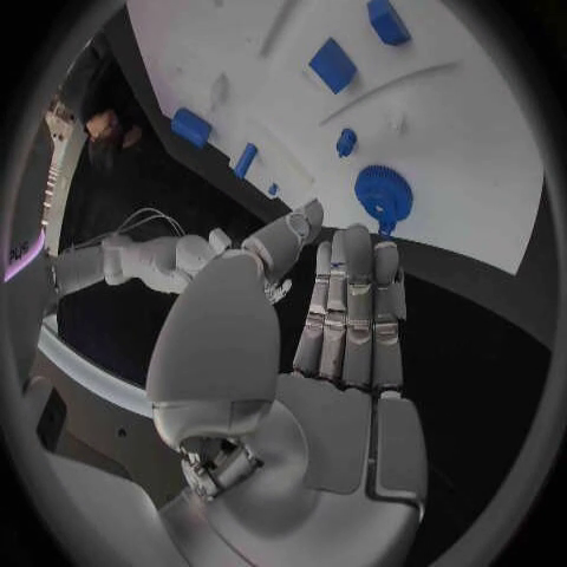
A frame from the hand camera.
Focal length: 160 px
Could you estimate how far the surface at (337, 193) is from the camera, in centimetres? Answer: 20.3 cm.
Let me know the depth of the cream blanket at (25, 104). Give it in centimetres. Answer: Not in the image.
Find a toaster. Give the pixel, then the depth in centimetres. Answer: Not visible.
